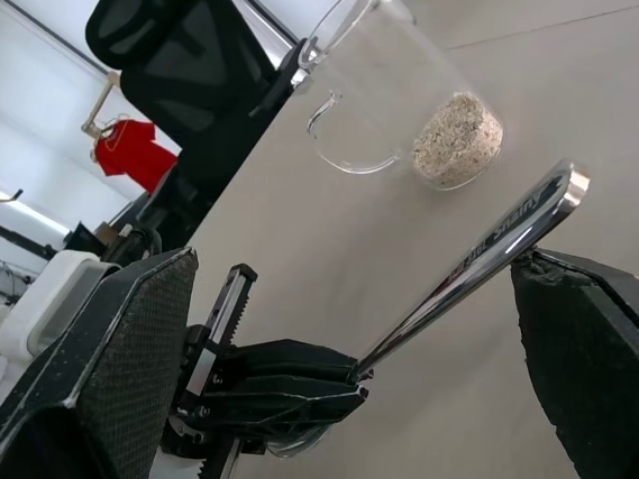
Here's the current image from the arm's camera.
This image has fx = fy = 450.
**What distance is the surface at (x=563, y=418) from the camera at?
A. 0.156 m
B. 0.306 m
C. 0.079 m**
C

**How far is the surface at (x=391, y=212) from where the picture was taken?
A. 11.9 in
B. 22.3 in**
A

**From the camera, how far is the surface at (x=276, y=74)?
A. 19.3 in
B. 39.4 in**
B

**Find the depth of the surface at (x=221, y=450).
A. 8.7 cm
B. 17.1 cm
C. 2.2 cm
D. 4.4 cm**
B

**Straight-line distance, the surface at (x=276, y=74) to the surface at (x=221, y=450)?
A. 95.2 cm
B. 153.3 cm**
A

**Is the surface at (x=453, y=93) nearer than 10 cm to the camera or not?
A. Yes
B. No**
B

